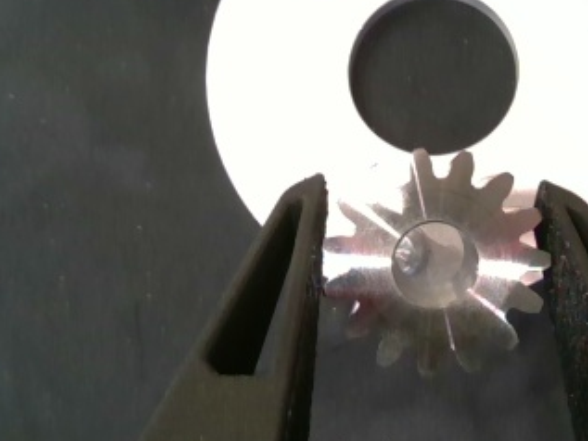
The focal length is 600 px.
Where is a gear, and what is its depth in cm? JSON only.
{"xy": [431, 269], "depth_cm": 11.0}
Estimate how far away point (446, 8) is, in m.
0.18
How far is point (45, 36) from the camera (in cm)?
19.4
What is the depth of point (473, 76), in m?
0.18
